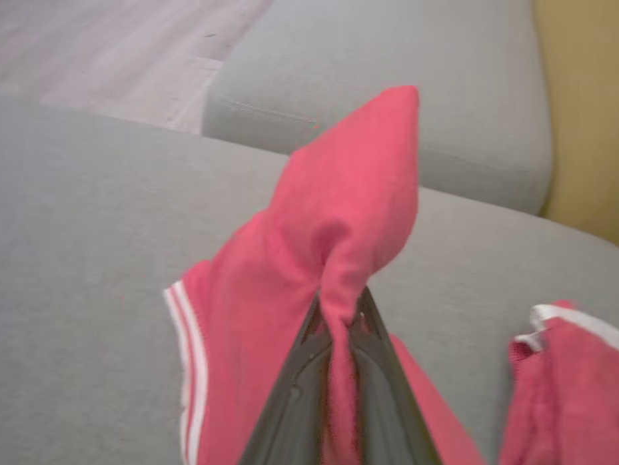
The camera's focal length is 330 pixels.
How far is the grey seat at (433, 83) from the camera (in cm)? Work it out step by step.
Actual span ≈ 52.7 cm
Opposite edges: (243, 38), (547, 110)
Span in pixels = sqrt((547 - 243)^2 + (110 - 38)^2) = 312 px
Depth = focal length * actual span / span in pixels = 330 * 52.7 / 312 = 55.7 cm
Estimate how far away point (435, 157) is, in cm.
46.0
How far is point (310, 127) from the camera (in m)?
0.472
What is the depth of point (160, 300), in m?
0.264
